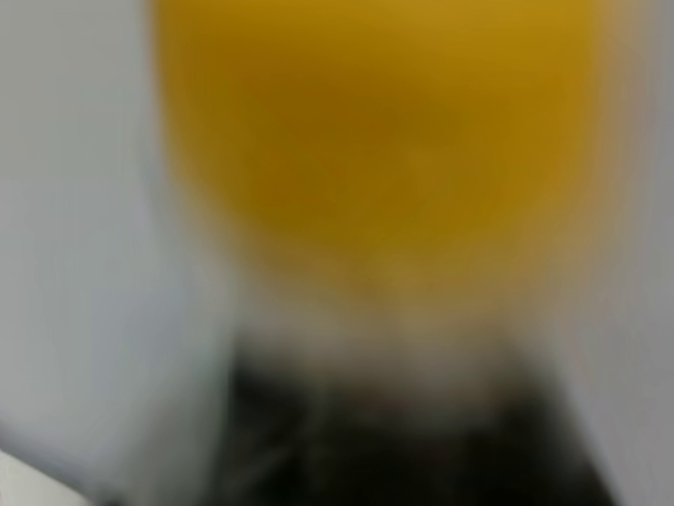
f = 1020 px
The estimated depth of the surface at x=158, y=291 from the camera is 10.9in.
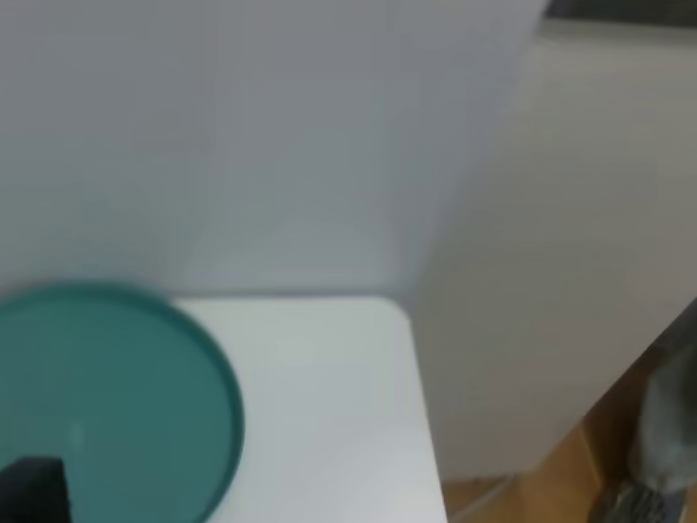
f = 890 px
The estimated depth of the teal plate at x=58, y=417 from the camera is 25.1in.
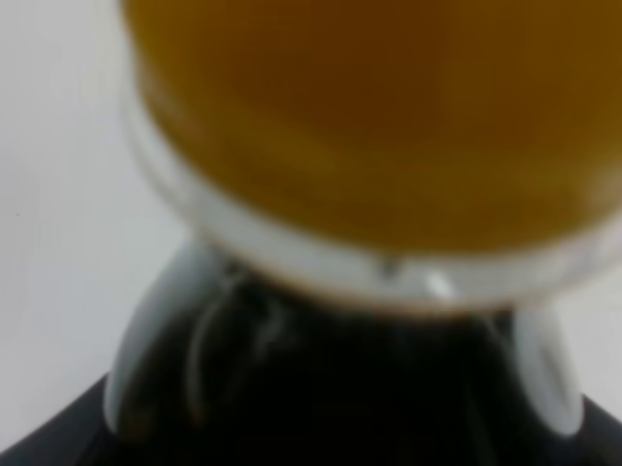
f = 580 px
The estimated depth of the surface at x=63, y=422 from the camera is 3.5in.
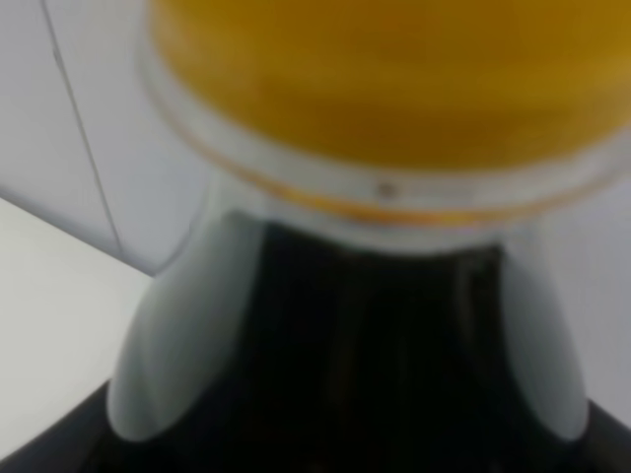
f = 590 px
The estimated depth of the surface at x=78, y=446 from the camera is 3.7in.
